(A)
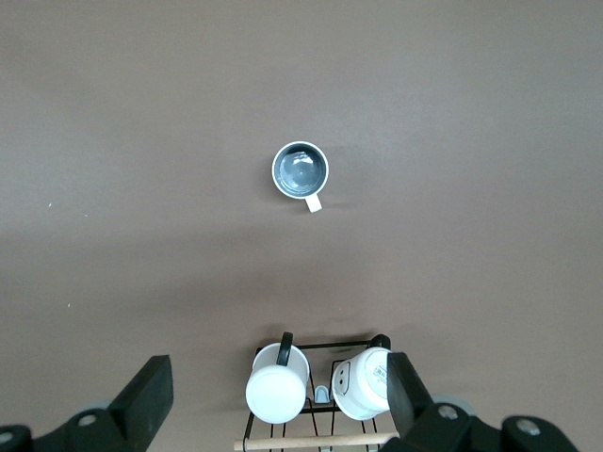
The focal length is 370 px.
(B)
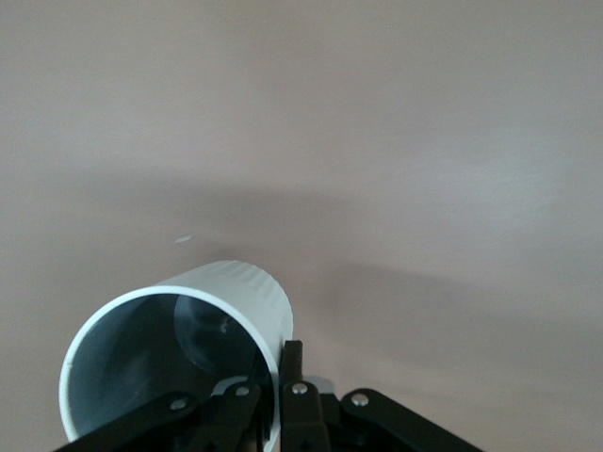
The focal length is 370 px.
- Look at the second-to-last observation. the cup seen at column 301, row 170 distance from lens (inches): 22.9
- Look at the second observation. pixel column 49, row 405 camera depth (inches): 13.3
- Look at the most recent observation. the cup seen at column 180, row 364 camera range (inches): 8.1
